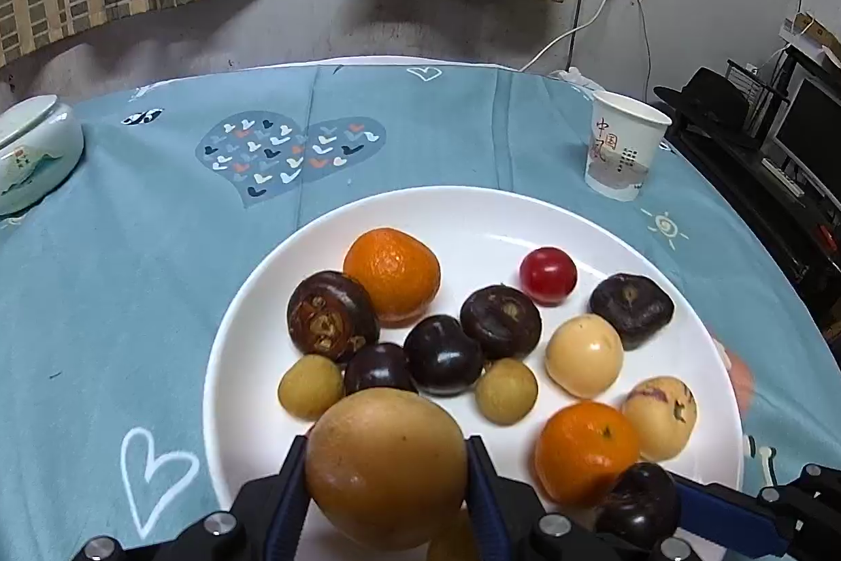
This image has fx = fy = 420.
Input: In a Ken Burns effect going from the large round tan-yellow fruit @ (386, 468) to the paper cup @ (624, 145), does the view drift left or right?
Output: right
Input: Pushing the paper cup @ (624, 145) away from the large round tan-yellow fruit @ (386, 468): left or right, camera view?
Output: right
Input: If this photo were converted to a disparity image with closer points shown lighter, which would be lighter, the large round tan-yellow fruit @ (386, 468) or the paper cup @ (624, 145)?
Output: the large round tan-yellow fruit
Input: Which of the large round tan-yellow fruit @ (386, 468) or the paper cup @ (624, 145) survives longer if the picture is cropped upward from its bottom?
Output: the paper cup
